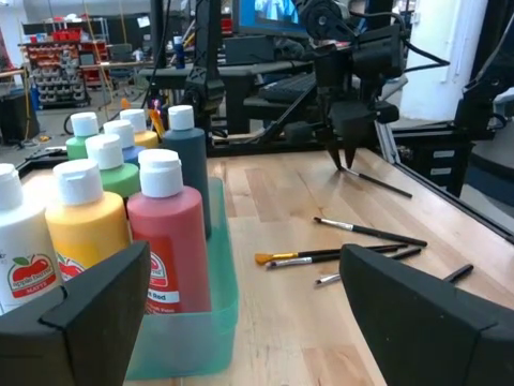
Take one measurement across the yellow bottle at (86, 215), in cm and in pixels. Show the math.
True size: about 4.9 cm
Edge pixels: (48, 226), (123, 205)
Size in pixels = sqrt((123 - 48)^2 + (226 - 205)^2) = 78 px
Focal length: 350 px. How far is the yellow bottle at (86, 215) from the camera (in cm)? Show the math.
Depth = focal length * true size / size in pixels = 350 * 4.9 / 78 = 22.0 cm
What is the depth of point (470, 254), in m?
0.403
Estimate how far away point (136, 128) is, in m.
0.417
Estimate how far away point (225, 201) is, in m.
0.584
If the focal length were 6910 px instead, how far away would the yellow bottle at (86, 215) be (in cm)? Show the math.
Depth = focal length * true size / size in pixels = 6910 * 4.9 / 78 = 434.1 cm
